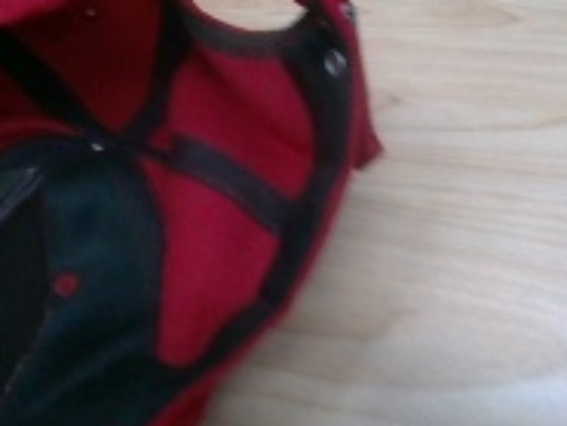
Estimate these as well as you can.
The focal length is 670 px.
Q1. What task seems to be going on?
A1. possibly handling or inspecting a cap

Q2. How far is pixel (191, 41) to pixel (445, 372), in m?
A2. 0.144 m.

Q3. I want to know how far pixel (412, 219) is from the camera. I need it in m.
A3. 0.236 m.

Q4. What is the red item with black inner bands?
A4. a cap, seen from inside

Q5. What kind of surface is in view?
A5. light wood-grain surface

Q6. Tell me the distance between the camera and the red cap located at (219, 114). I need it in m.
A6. 0.241 m.

